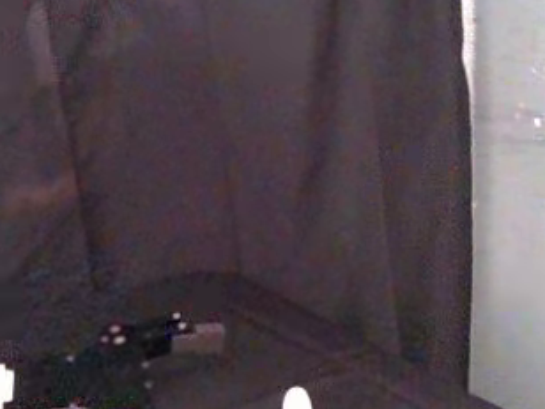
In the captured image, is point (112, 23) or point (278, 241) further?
point (278, 241)

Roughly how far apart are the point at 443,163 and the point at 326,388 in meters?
0.380

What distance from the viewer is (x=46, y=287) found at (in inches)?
31.89

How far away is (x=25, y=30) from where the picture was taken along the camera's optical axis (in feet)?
2.360

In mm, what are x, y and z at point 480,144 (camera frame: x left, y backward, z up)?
(-260, -886, 75)

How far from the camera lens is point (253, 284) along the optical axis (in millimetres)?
845

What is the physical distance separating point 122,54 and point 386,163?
34.9 centimetres

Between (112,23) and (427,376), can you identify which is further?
(112,23)

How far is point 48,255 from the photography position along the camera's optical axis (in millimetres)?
799

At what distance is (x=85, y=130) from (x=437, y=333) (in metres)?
0.514

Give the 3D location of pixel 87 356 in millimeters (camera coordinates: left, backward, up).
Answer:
(108, -401, -89)

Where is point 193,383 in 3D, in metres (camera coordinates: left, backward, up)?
(0.071, -0.620, -0.161)

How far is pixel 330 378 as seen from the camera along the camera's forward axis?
0.613 m

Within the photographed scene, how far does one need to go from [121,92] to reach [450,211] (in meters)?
0.425

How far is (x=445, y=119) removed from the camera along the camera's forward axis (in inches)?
33.81

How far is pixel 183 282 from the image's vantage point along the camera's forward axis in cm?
86.0

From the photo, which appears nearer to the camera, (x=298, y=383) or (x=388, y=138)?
(x=298, y=383)

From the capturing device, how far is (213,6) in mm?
797

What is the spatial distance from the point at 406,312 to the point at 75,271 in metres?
0.430

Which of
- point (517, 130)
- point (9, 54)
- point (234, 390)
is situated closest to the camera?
point (234, 390)

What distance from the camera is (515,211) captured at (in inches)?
33.91

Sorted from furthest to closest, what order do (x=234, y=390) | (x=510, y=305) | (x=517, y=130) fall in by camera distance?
(x=510, y=305) > (x=517, y=130) > (x=234, y=390)

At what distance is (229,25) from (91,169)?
229 millimetres
